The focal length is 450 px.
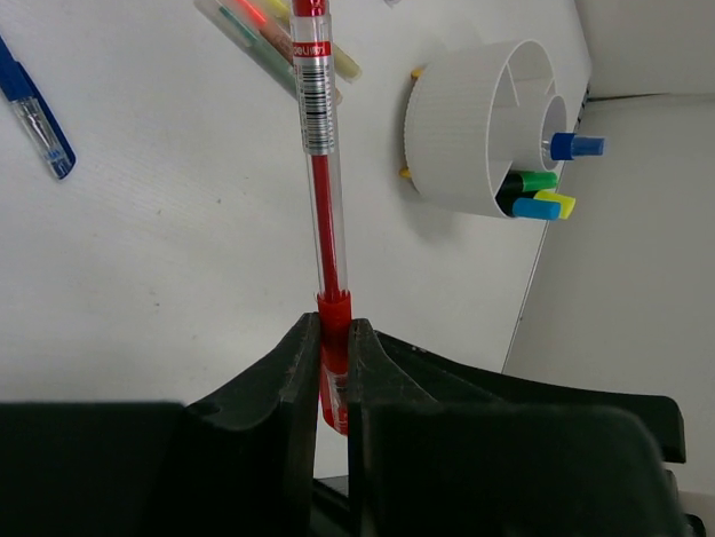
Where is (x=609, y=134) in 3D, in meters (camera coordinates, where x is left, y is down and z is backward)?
(-0.473, -0.252, -0.843)

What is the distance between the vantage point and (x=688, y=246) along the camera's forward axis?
0.72m

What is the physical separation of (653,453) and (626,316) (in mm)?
838

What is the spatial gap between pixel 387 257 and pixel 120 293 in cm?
24.3

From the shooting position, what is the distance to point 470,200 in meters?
0.38

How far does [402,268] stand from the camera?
1.471 ft

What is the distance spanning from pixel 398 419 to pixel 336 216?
0.09m

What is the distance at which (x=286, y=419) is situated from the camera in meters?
0.08

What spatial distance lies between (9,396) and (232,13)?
0.778ft

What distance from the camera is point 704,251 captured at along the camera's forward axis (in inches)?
27.93

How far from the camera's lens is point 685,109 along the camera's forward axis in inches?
30.61

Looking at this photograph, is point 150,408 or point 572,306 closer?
point 150,408

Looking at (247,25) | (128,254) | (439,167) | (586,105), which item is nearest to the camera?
(128,254)

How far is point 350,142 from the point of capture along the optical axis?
0.36 m

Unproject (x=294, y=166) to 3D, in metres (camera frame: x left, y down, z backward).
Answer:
(0.045, -0.073, -0.321)

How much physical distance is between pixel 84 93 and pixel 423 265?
345 millimetres

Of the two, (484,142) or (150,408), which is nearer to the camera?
(150,408)

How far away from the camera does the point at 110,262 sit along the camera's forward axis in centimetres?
23.6

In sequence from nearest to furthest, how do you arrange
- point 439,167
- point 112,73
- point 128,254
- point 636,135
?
point 112,73, point 128,254, point 439,167, point 636,135

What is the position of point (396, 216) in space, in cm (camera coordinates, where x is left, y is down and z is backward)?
(-3.7, -4.9, -42.5)

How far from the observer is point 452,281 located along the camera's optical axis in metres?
0.54

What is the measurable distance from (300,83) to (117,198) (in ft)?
0.57
